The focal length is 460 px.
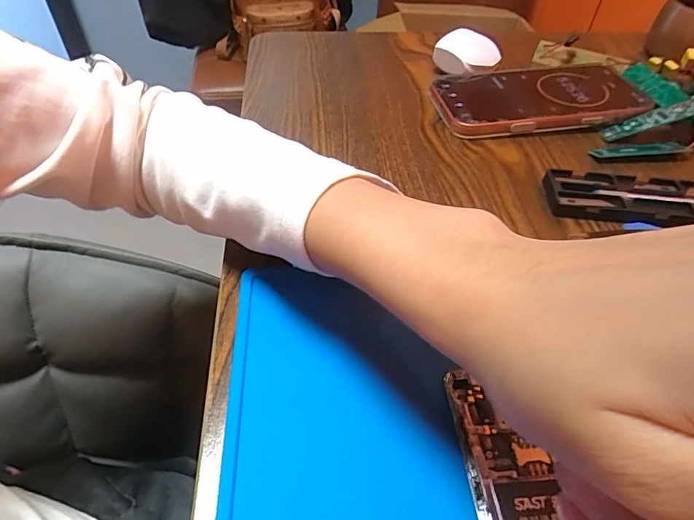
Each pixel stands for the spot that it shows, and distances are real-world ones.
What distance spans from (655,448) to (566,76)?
0.385 meters

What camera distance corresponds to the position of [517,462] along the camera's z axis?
0.175m

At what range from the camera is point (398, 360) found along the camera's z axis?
0.211 meters

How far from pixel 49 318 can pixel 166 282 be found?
0.333 ft

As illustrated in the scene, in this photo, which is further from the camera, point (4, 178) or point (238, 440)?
point (4, 178)

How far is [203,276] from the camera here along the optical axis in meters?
0.429

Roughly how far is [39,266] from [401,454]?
370 mm

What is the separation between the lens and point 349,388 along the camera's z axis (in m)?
0.200

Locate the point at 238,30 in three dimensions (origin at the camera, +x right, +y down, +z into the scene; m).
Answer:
(-0.251, -0.528, 1.049)

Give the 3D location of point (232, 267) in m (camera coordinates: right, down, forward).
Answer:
(-0.062, 0.004, 0.247)

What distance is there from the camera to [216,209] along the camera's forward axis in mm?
217

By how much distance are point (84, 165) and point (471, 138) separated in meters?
0.258

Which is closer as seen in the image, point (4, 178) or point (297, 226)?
point (297, 226)

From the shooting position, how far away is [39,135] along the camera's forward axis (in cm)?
21.4

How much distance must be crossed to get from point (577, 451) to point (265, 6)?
1127 millimetres

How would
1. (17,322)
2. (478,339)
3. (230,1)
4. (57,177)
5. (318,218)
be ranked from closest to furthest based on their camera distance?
(478,339), (318,218), (57,177), (17,322), (230,1)

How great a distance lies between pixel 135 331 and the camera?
0.416 m

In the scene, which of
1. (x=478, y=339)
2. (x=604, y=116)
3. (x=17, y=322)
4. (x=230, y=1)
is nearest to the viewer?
(x=478, y=339)

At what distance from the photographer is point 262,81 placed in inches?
15.78

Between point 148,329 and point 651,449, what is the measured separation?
412 mm

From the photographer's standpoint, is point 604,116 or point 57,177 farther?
point 604,116

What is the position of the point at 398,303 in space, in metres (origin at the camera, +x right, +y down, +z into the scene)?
(0.017, 0.014, 0.147)

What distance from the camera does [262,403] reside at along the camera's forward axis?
194 millimetres
